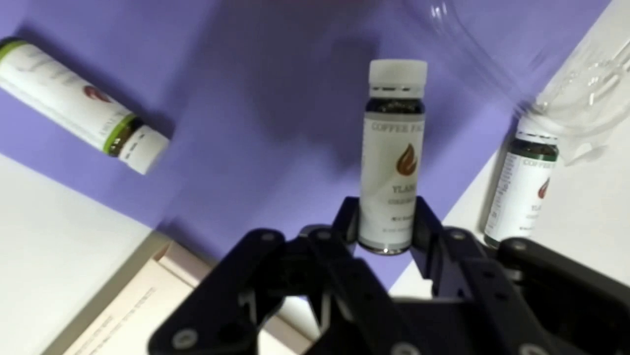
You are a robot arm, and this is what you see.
How wide does the hand have to open to take one of the bottles?
A: 46 millimetres
B: 6 millimetres
C: 23 millimetres
D: 12 millimetres
C
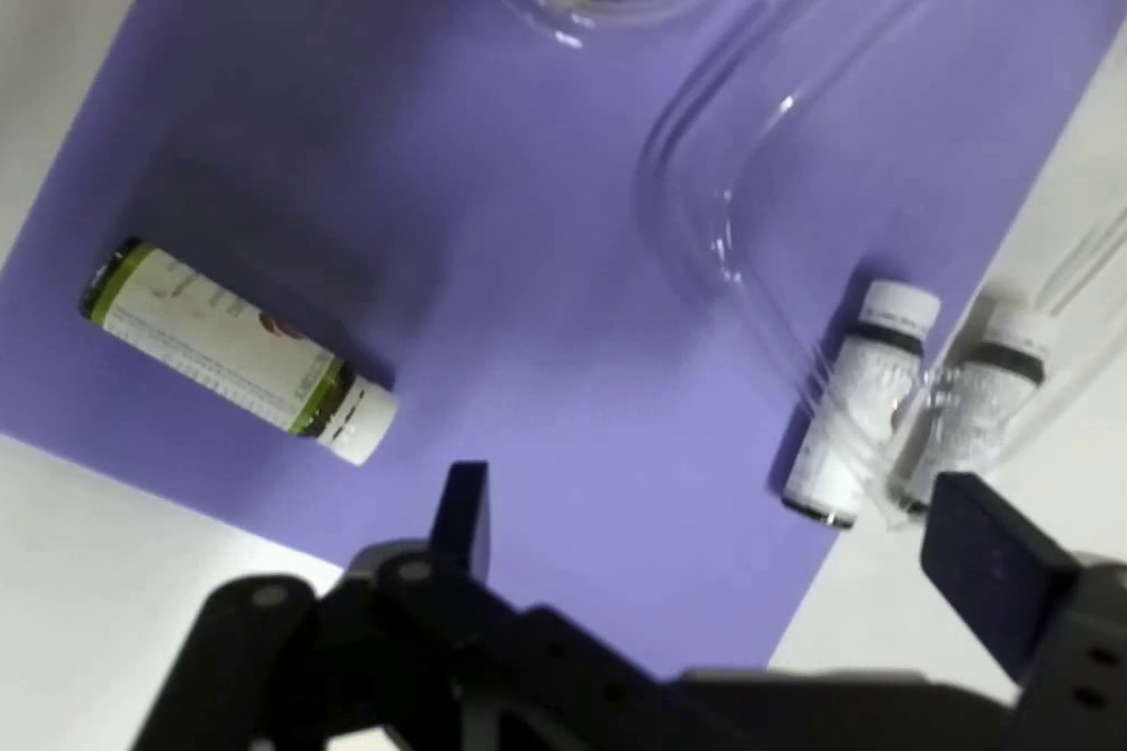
How wide does the hand have to open to take the loose bottle?
A: 7 millimetres
B: 24 millimetres
C: 4 millimetres
D: 13 millimetres
B
